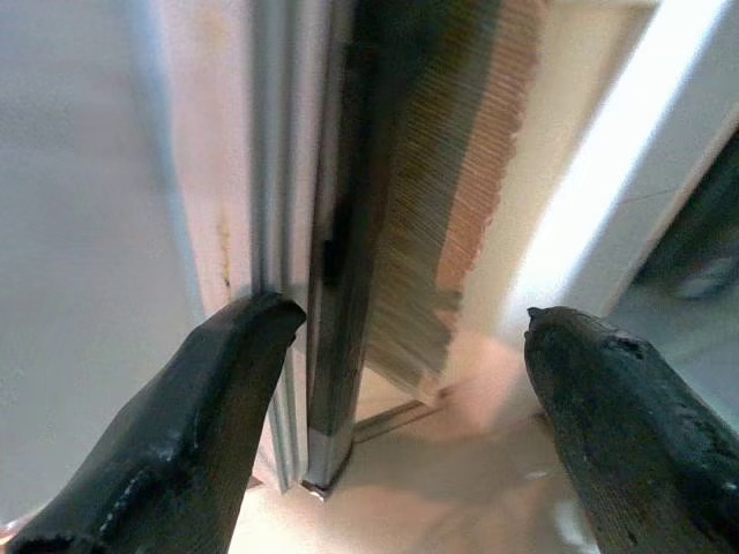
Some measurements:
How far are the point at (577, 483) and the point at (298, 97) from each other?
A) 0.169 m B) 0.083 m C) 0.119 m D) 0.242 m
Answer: B) 0.083 m
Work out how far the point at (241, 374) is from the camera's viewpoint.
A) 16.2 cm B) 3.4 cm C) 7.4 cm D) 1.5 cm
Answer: C) 7.4 cm
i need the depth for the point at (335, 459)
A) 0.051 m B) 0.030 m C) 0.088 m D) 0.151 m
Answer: D) 0.151 m
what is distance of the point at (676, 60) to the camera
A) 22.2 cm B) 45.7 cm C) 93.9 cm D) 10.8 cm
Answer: B) 45.7 cm
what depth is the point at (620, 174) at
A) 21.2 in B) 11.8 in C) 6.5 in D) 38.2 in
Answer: A) 21.2 in
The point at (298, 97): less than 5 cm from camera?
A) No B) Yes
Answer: A) No
